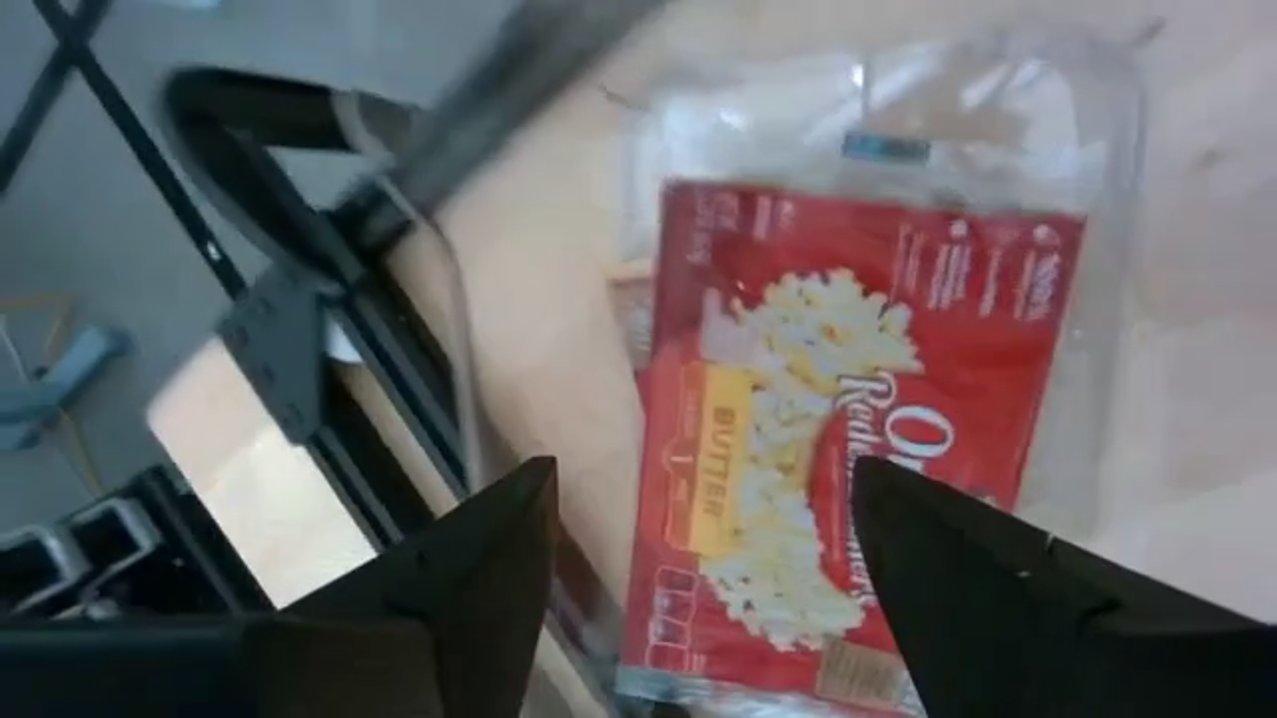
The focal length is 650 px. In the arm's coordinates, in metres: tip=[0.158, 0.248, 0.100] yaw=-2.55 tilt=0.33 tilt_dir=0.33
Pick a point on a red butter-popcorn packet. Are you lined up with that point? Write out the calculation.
Red butter-popcorn packet: pixel (858, 417)
Going straight down, the gripper lands at: (767, 368)
Offset right in the picture ≈ 0.025 m
Offset up in the picture ≈ -0.012 m
Picture right, in the arm's axes = (cos(yaw), sin(yaw)) = (cos(-2.55), sin(-2.55)) = (-0.830, -0.558)
Picture up, in the arm's axes = (-sin(yaw), cos(yaw)) = (0.558, -0.830)
Move = offset right × picture right + offset up × picture up = 0.025 × (-0.830, -0.558) + (-0.012) × (0.558, -0.830) = (-0.027, -0.004) m
Goal = tip + move = (0.158, 0.248) + (-0.027, -0.004) = (0.131, 0.244) m
Distance to move = √((-0.027)² + (-0.004)²) = 0.027 m
Lined up (within 0.02 m)? 0.027 ≥ 0.02, so no
